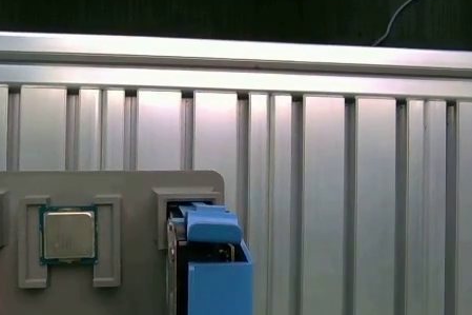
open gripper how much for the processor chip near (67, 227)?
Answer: 1.4 inches.
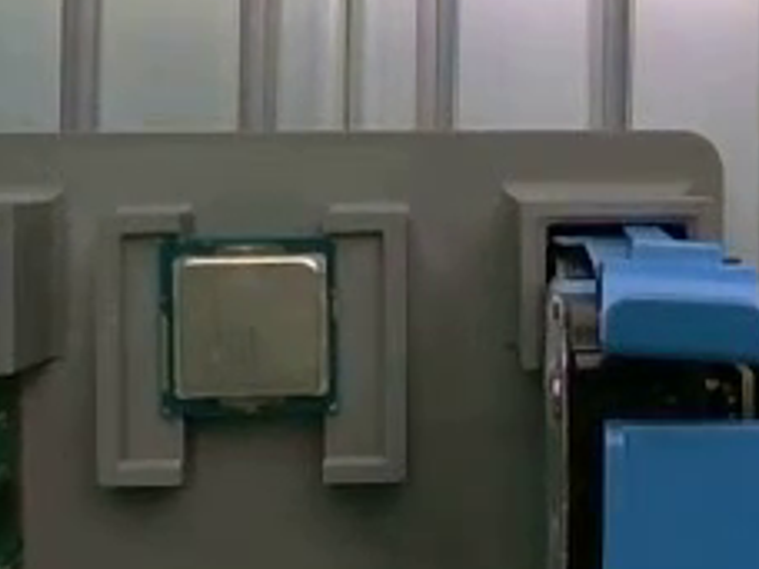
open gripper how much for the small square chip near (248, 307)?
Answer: 1.3 inches.
